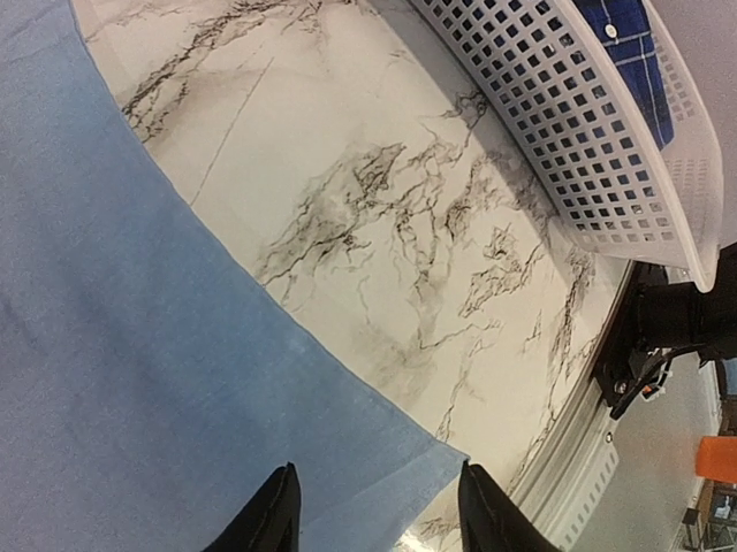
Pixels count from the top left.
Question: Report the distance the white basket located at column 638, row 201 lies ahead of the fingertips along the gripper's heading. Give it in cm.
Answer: Estimated 12.8 cm.

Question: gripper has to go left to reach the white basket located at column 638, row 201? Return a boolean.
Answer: false

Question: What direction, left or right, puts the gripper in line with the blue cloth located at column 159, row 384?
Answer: Going by the photo, left.

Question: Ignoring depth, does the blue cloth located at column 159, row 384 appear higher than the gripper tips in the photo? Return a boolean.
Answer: True.

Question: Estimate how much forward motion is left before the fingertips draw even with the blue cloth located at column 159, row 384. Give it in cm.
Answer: Estimated 4.5 cm.

